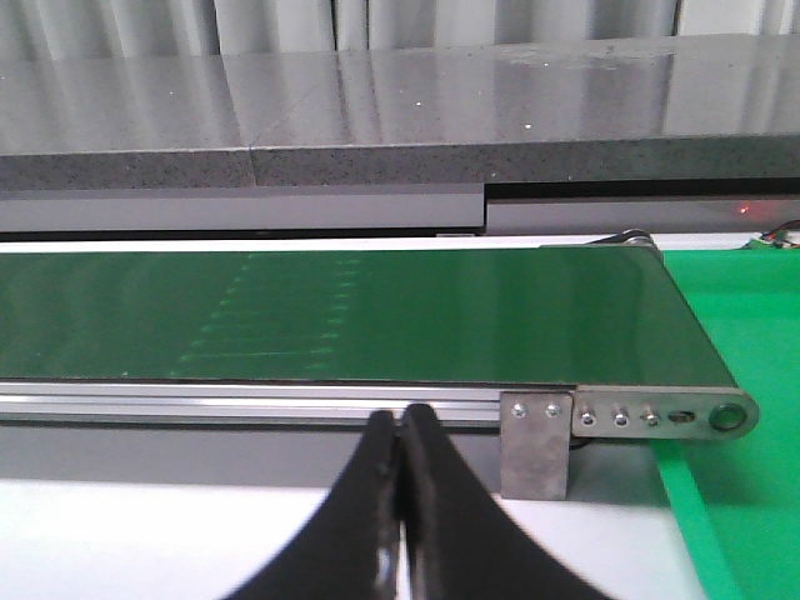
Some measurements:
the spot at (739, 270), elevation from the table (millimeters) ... 21
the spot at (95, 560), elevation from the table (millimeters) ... 0
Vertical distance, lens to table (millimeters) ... 260
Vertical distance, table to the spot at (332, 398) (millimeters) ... 62
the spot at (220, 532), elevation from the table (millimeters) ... 0
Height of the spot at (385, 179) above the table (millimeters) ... 62
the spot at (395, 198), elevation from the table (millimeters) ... 38
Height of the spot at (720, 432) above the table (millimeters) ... 52
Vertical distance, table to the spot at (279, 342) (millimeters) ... 71
